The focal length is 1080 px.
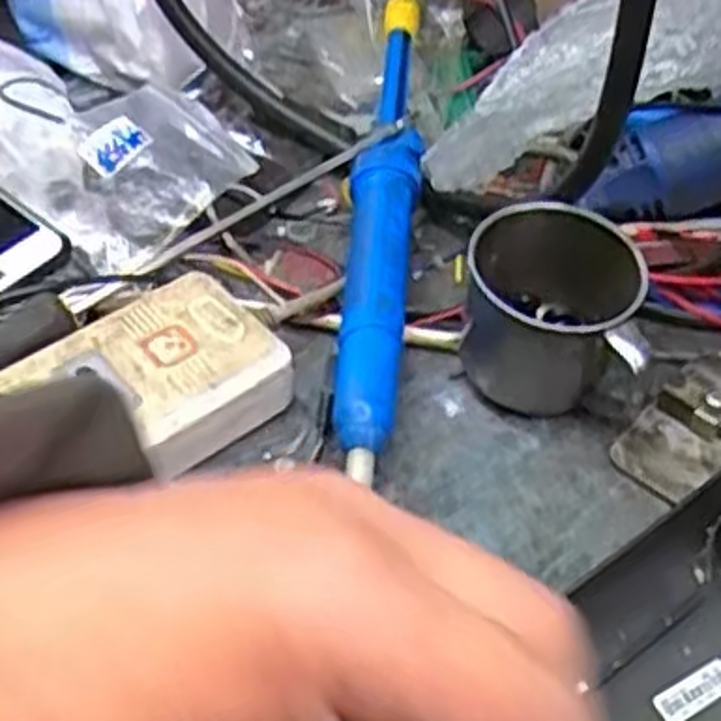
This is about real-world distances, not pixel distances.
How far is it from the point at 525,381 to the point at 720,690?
5.27 inches

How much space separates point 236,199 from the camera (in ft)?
1.681

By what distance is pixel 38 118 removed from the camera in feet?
1.633

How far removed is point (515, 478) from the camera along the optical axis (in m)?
0.436

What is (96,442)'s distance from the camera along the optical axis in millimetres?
227

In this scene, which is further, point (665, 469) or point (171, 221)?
point (171, 221)

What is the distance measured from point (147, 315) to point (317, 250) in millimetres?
115

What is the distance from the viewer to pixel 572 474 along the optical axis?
436mm

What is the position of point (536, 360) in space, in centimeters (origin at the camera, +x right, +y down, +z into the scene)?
(6.9, 0.0, 42.5)

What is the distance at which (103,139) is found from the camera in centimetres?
48.9

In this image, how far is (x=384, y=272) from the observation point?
0.465m

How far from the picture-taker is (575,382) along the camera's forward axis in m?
0.435

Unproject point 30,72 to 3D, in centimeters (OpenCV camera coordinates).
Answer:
(-16.2, -14.2, 52.7)

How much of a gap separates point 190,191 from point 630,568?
261 mm

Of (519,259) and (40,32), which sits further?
(40,32)

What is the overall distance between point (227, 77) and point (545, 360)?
0.249 meters

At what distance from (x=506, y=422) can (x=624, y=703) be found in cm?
13.0

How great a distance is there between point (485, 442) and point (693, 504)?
0.311ft

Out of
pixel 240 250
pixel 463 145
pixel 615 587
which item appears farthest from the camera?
pixel 240 250

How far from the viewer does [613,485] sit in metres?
0.431

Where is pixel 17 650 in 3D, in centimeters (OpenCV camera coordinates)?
(-5.7, 4.8, 18.3)

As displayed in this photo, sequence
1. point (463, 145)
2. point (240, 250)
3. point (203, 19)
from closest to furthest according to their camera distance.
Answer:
1. point (463, 145)
2. point (240, 250)
3. point (203, 19)

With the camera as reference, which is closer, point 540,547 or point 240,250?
point 540,547
